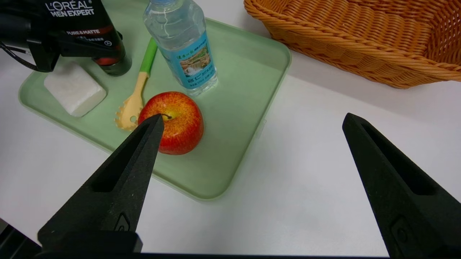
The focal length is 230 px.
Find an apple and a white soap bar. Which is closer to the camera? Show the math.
Apple: pixel (170, 103), depth ≈ 27.8 cm
White soap bar: pixel (71, 85), depth ≈ 34.9 cm
Comparison: 27.8 < 34.9
Closer to the camera: apple
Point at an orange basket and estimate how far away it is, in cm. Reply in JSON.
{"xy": [388, 40], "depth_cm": 35.6}
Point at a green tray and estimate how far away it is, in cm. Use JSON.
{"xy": [252, 58], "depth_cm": 37.5}
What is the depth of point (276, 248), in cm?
27.8
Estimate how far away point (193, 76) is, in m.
0.312
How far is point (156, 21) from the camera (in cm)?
23.8
